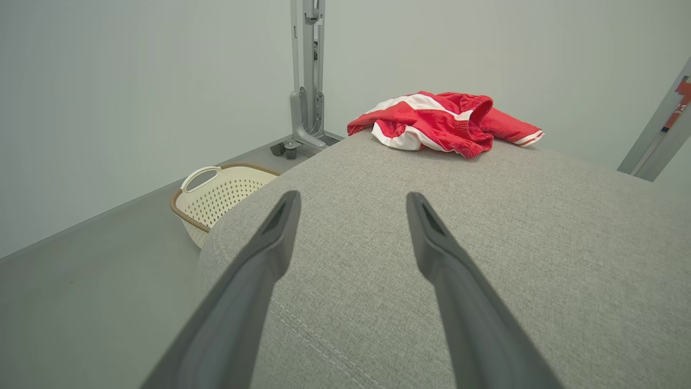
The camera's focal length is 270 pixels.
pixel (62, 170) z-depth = 54.2 centimeters
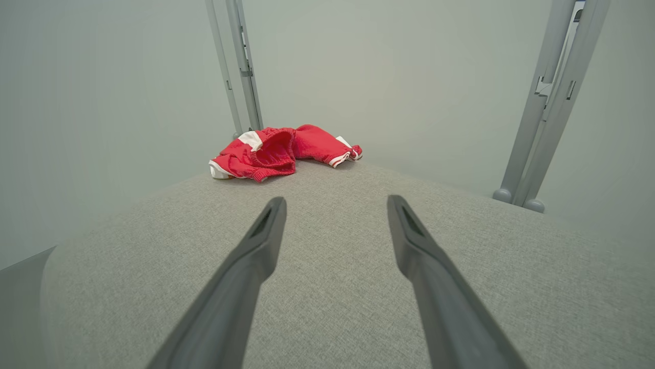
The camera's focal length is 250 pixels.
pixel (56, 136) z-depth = 69.9 centimeters
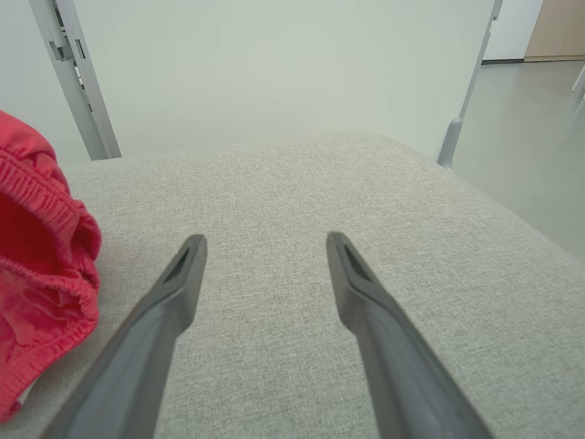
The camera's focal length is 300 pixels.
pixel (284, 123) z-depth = 77.9 centimeters
